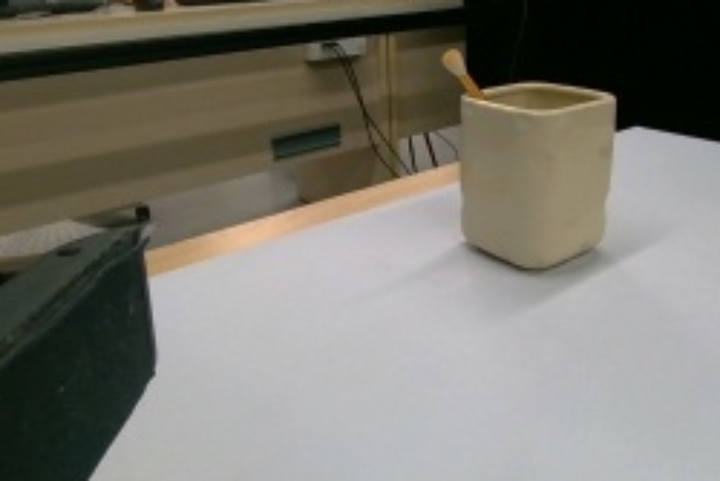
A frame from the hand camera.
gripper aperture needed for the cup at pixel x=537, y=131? Side to side, the width of the cup at pixel x=537, y=131 is about 9.5 cm.
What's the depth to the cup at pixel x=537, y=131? In this image, the depth of the cup at pixel x=537, y=131 is roughly 36.8 cm.
